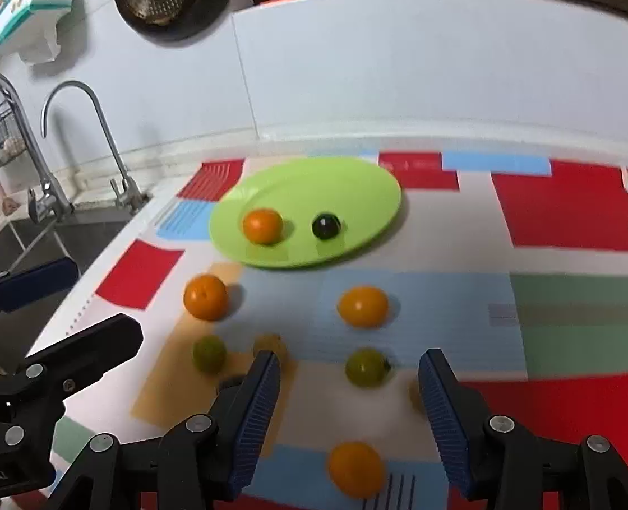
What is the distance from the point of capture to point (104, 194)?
0.620m

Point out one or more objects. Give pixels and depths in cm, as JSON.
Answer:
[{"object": "dark plum", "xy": [327, 226], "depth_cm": 32.8}, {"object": "green plate", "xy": [373, 191], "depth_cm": 38.7}]

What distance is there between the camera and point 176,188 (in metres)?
0.543

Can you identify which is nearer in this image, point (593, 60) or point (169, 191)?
point (593, 60)

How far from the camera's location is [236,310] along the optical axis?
29.9 centimetres

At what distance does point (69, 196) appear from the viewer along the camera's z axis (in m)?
0.681

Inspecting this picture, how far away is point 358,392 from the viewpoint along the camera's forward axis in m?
0.219

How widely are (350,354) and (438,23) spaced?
15.35 inches

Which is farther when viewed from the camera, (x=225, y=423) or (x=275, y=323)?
(x=275, y=323)

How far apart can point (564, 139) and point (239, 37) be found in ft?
1.565

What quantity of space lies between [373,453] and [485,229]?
25.6 cm

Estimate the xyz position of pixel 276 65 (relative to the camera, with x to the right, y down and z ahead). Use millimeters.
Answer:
(-57, -263, 428)

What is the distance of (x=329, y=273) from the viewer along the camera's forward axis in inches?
12.41

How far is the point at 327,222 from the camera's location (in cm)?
32.8

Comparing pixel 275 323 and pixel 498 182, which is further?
pixel 498 182

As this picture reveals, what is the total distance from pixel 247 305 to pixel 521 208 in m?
0.312

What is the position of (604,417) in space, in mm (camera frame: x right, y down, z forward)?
(195, 111, 152)

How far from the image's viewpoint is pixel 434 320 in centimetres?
25.2
